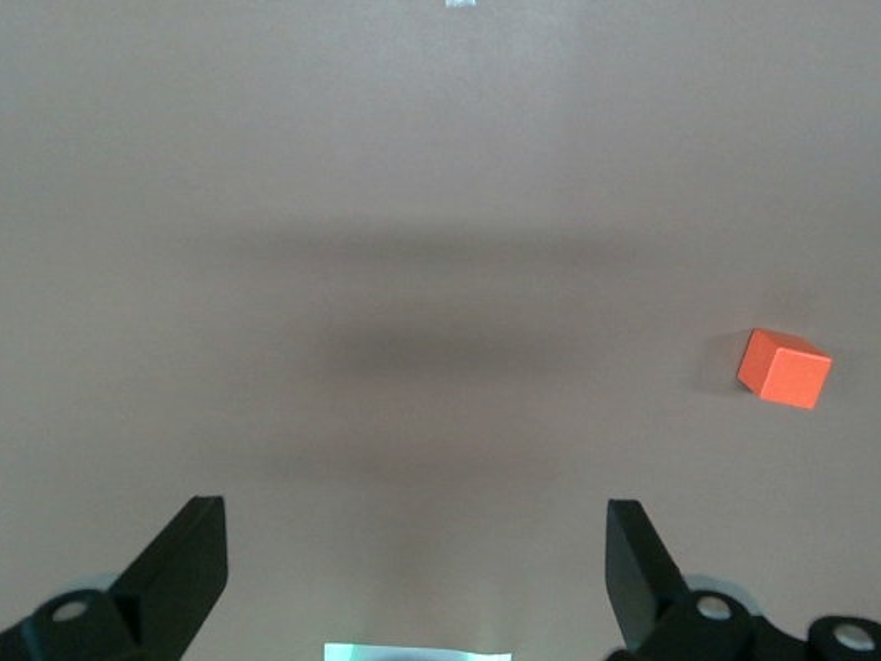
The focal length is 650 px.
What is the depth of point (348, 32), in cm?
51.8
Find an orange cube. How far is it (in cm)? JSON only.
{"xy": [786, 370], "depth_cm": 54.3}
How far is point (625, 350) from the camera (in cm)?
58.8
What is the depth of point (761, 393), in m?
0.551
